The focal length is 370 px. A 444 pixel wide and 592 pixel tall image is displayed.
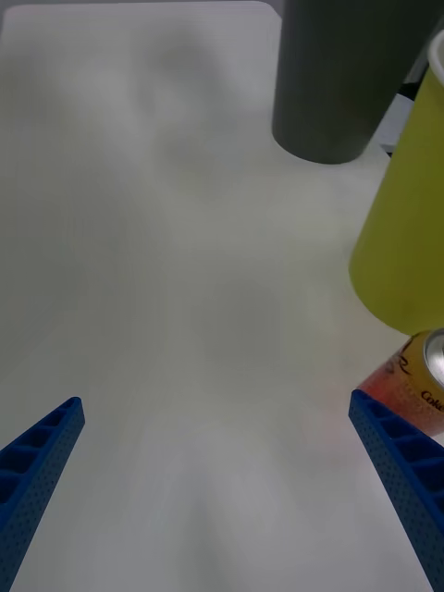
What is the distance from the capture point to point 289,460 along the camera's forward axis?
1.031 ft

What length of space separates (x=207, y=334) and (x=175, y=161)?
29.3 centimetres

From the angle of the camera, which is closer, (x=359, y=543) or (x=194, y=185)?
(x=359, y=543)

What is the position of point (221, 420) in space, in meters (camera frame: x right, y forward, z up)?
(0.003, 0.330, -0.110)

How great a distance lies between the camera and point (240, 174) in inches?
21.27

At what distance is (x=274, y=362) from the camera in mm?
367

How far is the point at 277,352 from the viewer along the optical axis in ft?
1.227

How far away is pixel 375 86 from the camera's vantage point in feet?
1.491

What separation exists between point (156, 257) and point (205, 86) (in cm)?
43.0

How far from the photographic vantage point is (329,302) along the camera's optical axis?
0.416 metres

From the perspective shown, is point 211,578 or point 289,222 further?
point 289,222

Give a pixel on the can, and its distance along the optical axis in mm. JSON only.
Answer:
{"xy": [417, 379], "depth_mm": 242}

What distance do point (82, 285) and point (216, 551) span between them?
0.282 metres

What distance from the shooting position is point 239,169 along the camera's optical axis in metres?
0.546

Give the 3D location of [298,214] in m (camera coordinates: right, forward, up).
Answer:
(0.110, 0.500, 0.117)

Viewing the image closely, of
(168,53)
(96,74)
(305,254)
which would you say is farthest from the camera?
(168,53)

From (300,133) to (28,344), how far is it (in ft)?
1.531

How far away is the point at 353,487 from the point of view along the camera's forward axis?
0.304m
